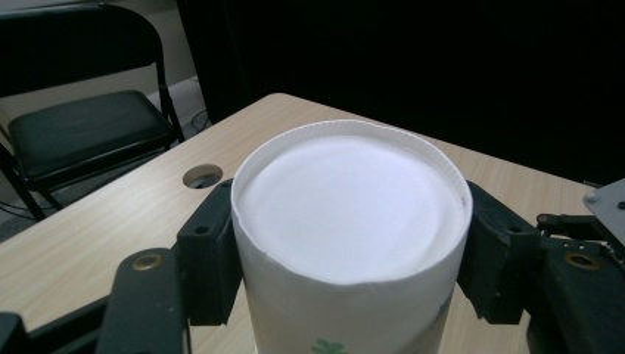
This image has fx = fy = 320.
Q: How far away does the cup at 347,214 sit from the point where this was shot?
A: 7.7cm
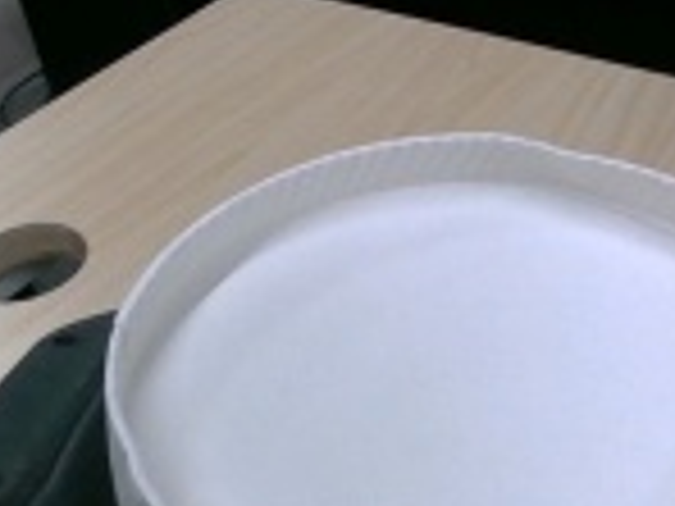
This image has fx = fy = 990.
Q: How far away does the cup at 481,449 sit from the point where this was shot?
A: 7.4cm
